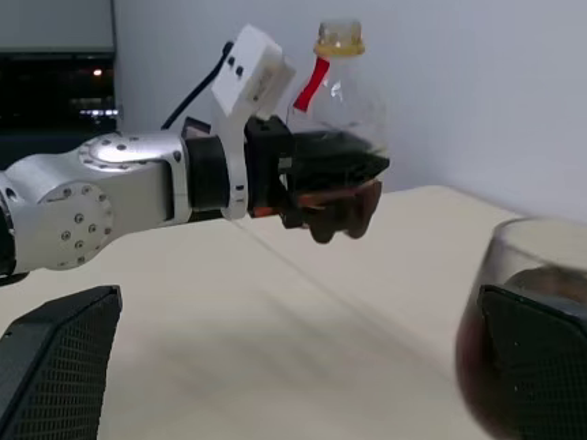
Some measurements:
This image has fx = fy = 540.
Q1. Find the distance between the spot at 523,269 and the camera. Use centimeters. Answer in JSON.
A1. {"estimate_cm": 19.7}

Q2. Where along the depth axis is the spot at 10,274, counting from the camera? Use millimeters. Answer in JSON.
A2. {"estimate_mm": 266}

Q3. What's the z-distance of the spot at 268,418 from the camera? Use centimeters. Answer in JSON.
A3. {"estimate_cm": 34.2}

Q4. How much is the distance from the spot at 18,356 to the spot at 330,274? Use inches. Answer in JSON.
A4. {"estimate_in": 19.5}

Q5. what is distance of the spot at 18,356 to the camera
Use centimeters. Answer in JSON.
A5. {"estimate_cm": 6.6}

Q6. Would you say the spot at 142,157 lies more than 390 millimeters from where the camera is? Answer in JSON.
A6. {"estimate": false}

